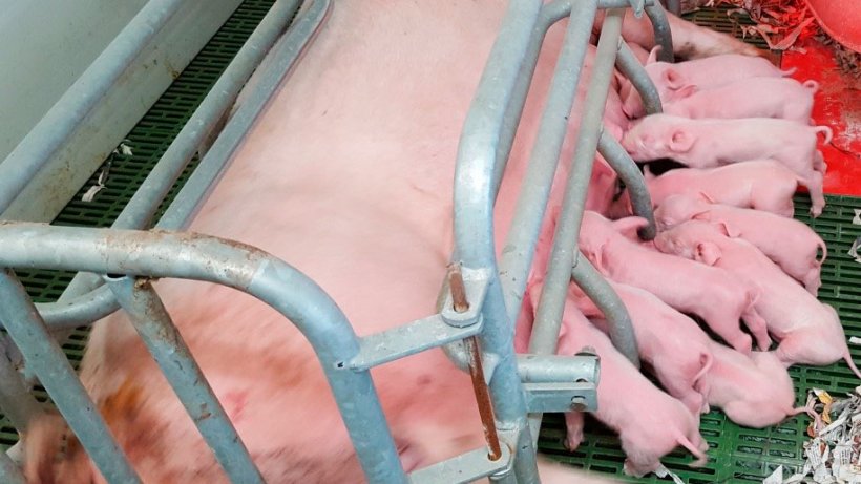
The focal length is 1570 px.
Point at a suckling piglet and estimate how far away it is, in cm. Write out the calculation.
Pixel: (733, 146)
Edges: (628, 131), (821, 156)
Span in pixels = √((821 - 628)² + (156 - 131)²) = 195 px
Physical span ≈ 32.3 cm
Distance = focal length × physical span / span in pixels = 1570 × 32.3 / 195 = 260.1 cm
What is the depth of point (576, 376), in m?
1.81
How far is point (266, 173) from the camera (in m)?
2.22
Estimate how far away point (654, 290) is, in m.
2.38
